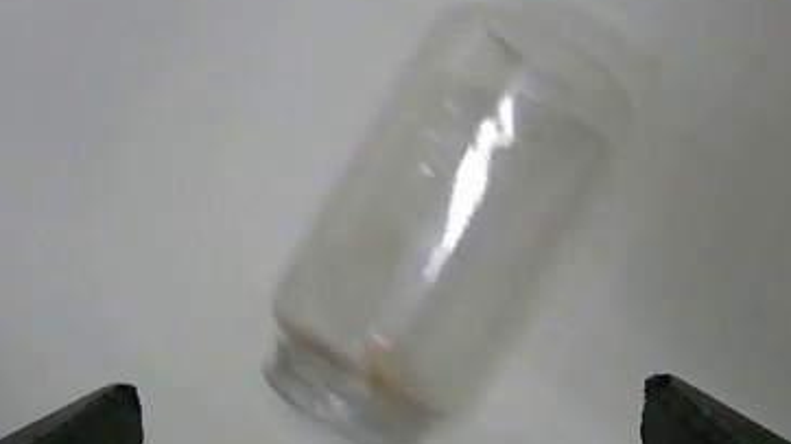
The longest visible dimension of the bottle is 17.2 centimeters.
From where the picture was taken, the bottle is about 27.3 centimeters away.
